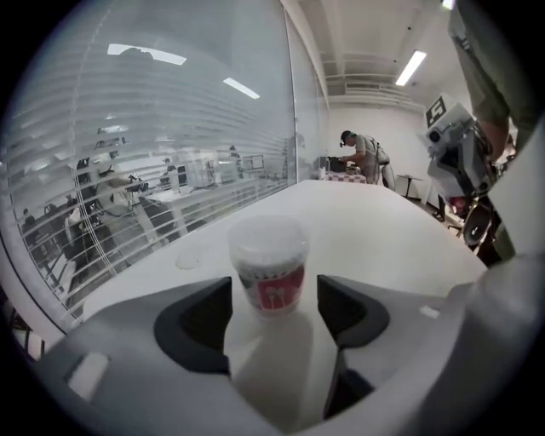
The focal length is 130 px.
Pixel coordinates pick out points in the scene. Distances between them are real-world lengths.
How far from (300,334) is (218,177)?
0.365m

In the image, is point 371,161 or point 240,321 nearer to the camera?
point 240,321

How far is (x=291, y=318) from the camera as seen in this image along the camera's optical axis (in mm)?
101

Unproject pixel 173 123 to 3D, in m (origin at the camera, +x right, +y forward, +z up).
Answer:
(-0.212, 0.194, 0.199)

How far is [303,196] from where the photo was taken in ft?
1.747

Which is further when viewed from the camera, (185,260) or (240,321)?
(185,260)

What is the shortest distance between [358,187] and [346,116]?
4070mm

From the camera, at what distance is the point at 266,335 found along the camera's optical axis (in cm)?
8.7

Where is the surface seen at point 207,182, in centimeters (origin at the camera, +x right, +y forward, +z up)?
(-16.9, 30.2, 8.8)

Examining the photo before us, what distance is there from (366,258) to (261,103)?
2.002 feet

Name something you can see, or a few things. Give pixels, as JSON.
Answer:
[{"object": "cotton swab container", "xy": [268, 272]}]

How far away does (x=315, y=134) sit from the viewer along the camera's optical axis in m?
1.221

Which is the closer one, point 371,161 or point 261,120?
point 261,120

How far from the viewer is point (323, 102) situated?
169.3 cm

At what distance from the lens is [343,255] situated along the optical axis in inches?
7.16

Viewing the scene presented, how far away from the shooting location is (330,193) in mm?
558

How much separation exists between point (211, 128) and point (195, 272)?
1.109 feet

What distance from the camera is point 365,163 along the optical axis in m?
1.359
